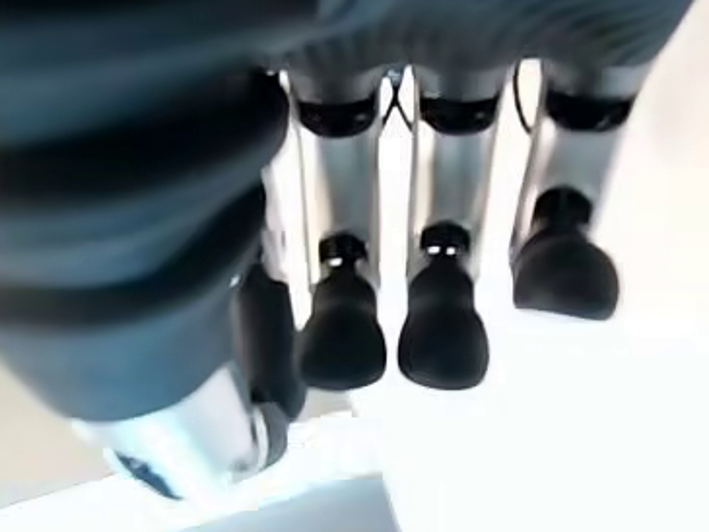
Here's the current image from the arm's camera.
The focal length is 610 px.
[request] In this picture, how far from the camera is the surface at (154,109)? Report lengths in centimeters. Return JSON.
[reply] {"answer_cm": 6.6}
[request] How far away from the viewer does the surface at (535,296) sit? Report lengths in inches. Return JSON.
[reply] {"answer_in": 5.2}
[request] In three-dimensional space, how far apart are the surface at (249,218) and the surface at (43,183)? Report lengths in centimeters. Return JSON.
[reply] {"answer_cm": 2.9}
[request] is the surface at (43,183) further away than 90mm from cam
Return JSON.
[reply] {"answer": false}
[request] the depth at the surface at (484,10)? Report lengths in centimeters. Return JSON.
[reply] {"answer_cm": 8.5}
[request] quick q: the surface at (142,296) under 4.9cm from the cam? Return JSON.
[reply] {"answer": false}
